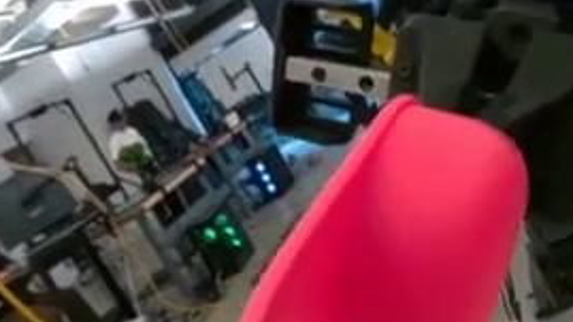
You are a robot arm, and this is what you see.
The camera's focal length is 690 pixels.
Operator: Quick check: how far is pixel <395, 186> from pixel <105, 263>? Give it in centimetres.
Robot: That's roughly 456.0 centimetres.
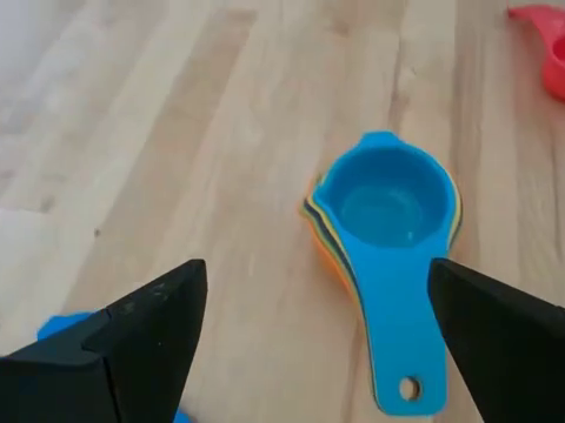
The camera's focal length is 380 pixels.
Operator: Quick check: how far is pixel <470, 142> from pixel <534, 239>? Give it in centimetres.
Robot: That's roughly 8.2 centimetres.
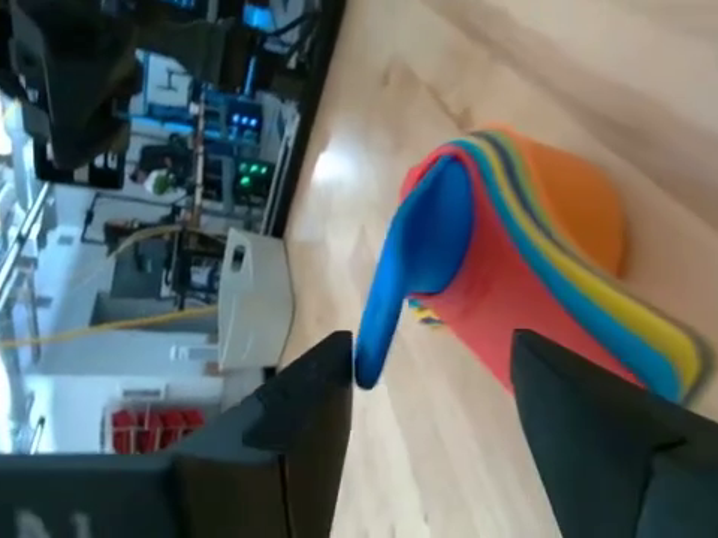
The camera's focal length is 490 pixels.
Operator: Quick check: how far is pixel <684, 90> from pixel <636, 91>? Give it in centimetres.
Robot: That's roughly 2.1 centimetres.
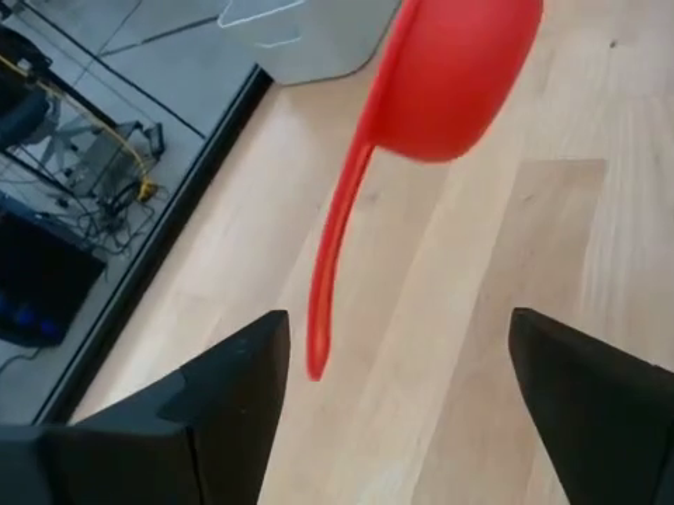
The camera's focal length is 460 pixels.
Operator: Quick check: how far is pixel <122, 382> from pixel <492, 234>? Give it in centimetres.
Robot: That's roughly 30.1 centimetres.
